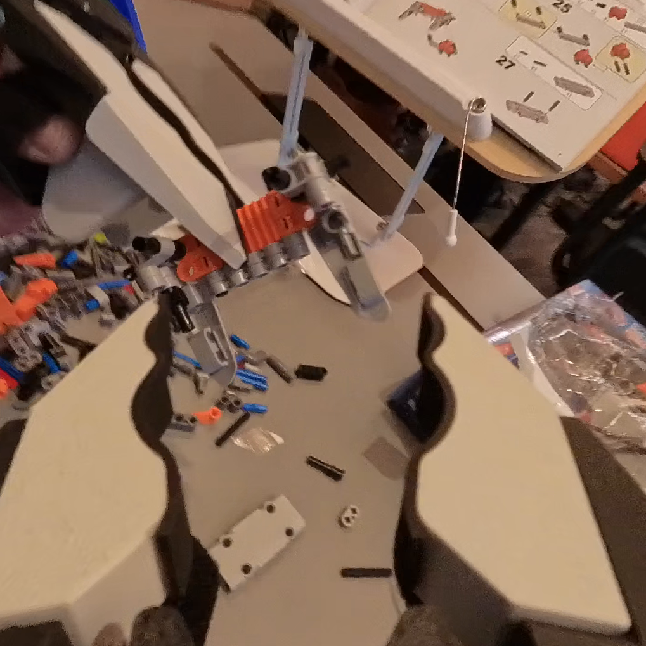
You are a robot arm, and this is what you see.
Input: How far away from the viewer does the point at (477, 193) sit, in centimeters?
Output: The camera is 222.7 centimeters from the point at (477, 193).
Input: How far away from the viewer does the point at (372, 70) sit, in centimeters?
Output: The camera is 39.3 centimeters from the point at (372, 70).
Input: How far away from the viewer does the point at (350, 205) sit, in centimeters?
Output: The camera is 56.7 centimeters from the point at (350, 205).
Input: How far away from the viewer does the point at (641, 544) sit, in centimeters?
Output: The camera is 7.0 centimeters from the point at (641, 544).
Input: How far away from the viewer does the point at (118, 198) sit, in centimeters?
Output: The camera is 17.5 centimeters from the point at (118, 198).
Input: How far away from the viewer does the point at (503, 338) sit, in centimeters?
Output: The camera is 40.0 centimeters from the point at (503, 338).
